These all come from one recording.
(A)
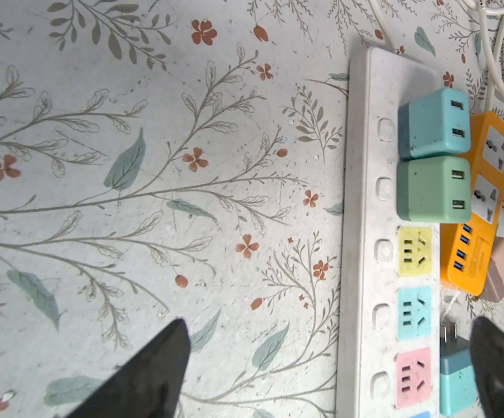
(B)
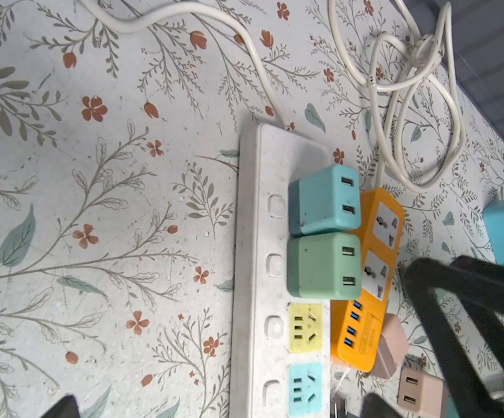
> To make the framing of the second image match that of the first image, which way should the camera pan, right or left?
Left.
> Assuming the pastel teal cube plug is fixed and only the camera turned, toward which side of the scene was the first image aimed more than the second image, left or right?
Left.
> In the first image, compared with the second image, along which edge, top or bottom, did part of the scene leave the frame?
Top.
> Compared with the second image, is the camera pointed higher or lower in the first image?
Lower.
